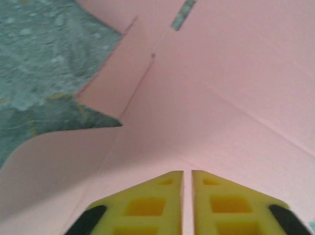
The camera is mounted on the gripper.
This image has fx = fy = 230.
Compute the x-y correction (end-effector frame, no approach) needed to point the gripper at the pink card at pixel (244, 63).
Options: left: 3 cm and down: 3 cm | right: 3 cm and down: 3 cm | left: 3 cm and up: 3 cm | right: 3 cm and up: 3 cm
right: 3 cm and up: 3 cm
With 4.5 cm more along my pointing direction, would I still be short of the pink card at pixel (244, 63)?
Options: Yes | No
Yes
